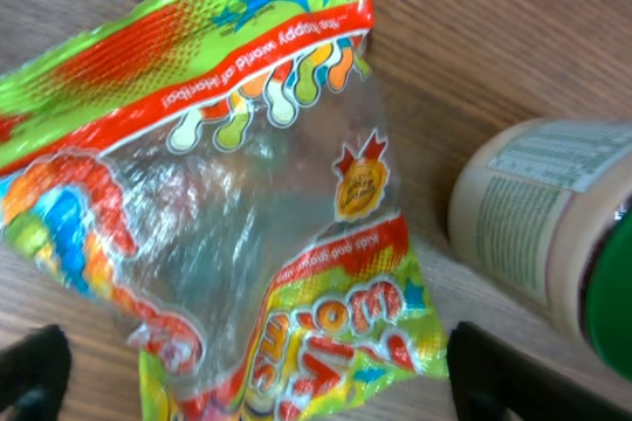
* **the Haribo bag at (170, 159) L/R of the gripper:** Left.
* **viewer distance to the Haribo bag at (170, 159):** 10.0 cm.
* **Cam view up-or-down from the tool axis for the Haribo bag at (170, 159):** Up.
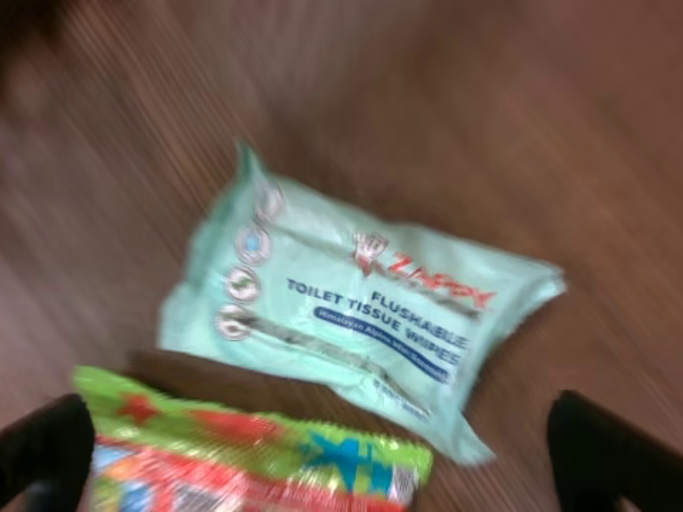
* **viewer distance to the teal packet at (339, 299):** 16.4 cm.
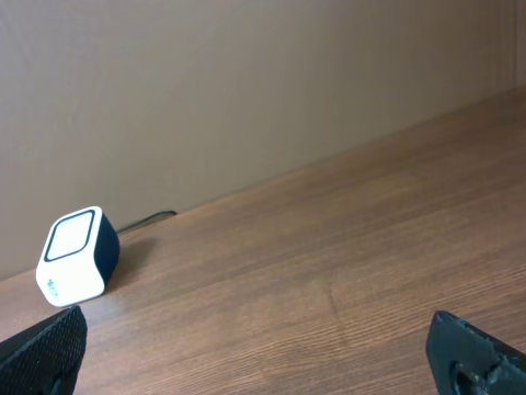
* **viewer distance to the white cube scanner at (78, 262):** 46.8 cm.
